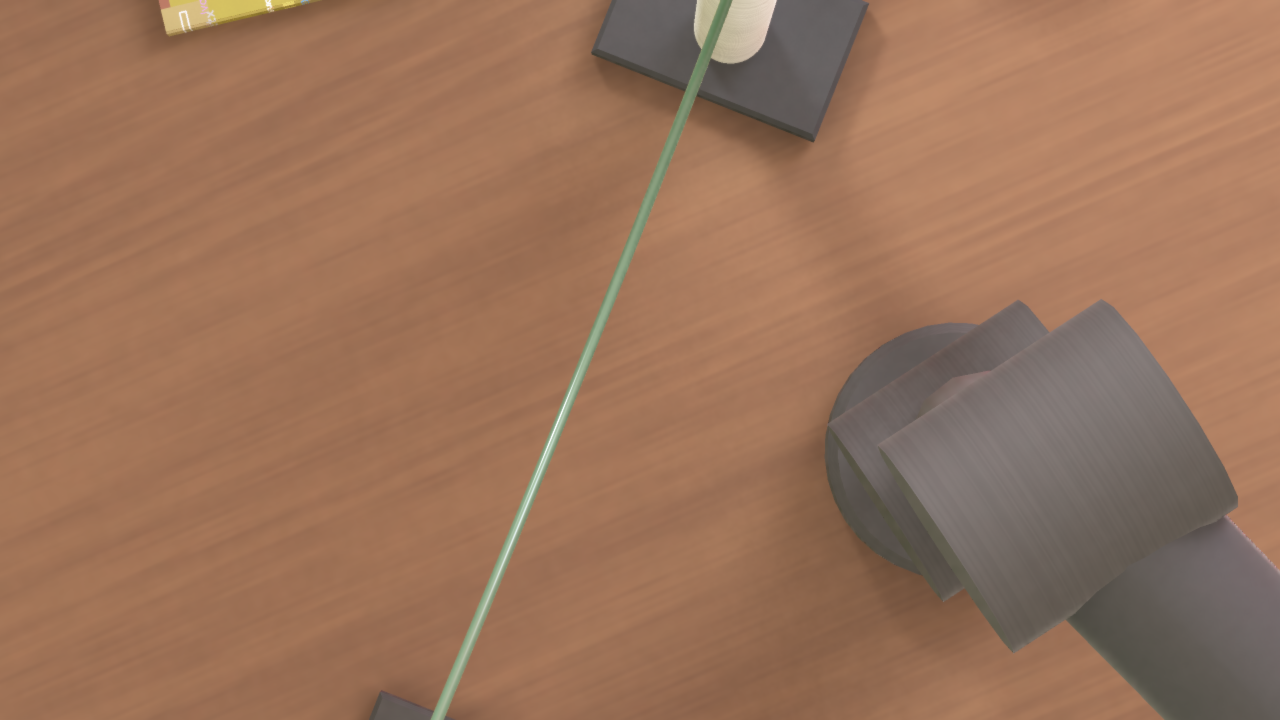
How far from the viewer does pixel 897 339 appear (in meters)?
1.76

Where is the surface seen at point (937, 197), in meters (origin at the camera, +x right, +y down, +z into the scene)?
(0.121, -0.066, 1.794)

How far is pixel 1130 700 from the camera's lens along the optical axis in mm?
1789

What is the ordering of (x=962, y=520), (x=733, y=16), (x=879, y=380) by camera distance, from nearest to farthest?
(x=962, y=520) < (x=733, y=16) < (x=879, y=380)

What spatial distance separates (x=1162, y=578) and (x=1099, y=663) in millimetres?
414

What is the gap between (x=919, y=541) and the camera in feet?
5.24

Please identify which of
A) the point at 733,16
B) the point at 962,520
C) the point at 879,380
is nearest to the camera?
the point at 962,520

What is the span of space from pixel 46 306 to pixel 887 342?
1.120 feet

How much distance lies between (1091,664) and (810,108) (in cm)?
25.2

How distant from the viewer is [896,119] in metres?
1.79

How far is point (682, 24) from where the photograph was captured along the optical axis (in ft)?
5.84

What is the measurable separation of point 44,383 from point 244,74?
0.490ft

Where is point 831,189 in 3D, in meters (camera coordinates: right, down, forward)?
(0.078, -0.069, 1.794)

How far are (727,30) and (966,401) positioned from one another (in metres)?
0.31

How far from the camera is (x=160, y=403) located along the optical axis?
70.54 inches

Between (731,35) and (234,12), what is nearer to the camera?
(731,35)

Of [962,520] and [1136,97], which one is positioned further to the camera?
[1136,97]

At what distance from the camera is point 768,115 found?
1779mm

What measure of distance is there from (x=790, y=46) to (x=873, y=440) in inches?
9.27

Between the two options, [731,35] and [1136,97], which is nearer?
[731,35]

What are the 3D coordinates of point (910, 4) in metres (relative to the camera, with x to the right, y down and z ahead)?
(0.110, -0.145, 1.795)

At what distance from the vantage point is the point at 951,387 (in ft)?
5.17

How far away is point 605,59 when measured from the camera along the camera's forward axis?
5.874 feet
